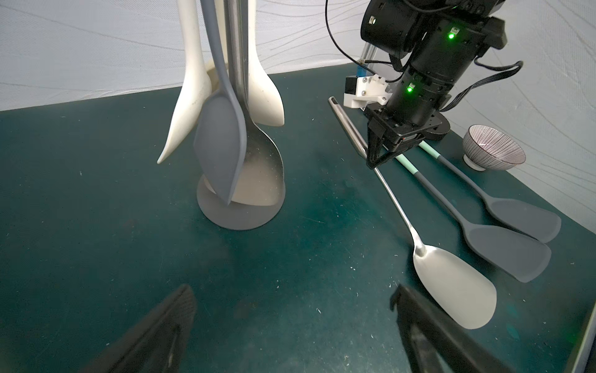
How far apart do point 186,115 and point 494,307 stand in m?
0.443

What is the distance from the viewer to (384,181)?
0.378 m

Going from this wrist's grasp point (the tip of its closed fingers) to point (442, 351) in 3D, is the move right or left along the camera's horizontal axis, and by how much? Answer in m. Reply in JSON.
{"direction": "right", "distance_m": 0.049}

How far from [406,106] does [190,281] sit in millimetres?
330

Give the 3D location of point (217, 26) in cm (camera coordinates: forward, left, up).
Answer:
(14.9, 5.5, 10.2)

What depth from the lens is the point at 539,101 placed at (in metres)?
0.441

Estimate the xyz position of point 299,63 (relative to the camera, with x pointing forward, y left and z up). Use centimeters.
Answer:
(61.7, -1.3, 32.2)

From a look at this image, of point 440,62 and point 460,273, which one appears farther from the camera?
point 460,273

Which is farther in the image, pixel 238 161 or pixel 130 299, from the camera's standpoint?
pixel 130 299

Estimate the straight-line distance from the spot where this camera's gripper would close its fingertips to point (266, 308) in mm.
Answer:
179

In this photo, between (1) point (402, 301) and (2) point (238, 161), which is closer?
(1) point (402, 301)

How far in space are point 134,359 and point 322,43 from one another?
71.1cm

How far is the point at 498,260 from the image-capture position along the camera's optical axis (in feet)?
0.988

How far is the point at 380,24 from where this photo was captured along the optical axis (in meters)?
0.249

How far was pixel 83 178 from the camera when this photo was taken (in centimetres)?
30.5

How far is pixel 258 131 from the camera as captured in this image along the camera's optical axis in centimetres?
21.9

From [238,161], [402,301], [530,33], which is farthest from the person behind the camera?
[530,33]

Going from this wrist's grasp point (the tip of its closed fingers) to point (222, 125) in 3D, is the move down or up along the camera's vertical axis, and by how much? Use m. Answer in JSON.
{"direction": "up", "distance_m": 0.099}

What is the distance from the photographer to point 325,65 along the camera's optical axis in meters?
0.673

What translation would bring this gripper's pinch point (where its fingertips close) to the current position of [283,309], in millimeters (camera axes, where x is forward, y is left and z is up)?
(153, 14, -94)

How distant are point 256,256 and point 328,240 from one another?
106mm

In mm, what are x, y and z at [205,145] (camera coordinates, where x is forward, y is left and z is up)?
(222, 95, 35)

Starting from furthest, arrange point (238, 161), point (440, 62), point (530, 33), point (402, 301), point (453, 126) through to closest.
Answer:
point (453, 126), point (530, 33), point (440, 62), point (238, 161), point (402, 301)

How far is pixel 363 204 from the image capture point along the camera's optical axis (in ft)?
1.172

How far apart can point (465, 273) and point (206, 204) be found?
385 millimetres

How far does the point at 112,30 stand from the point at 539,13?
803 millimetres

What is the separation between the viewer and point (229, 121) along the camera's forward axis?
18.8 cm
